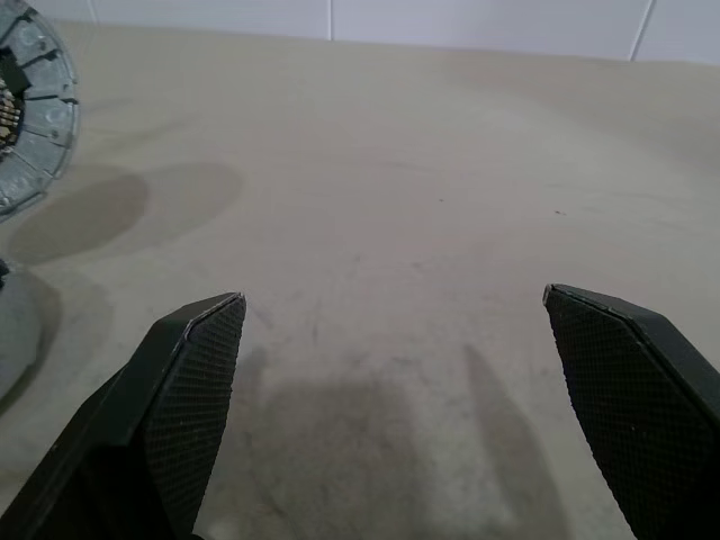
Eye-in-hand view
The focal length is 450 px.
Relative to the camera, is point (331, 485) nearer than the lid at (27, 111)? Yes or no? yes
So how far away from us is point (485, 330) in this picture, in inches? Looks like 6.3 inches.
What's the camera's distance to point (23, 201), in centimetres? About 16.2 centimetres from the camera.
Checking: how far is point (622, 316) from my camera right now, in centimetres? 7.5 centimetres, roughly.
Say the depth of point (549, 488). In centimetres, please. About 11.5 centimetres from the camera.
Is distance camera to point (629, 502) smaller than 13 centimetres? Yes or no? yes
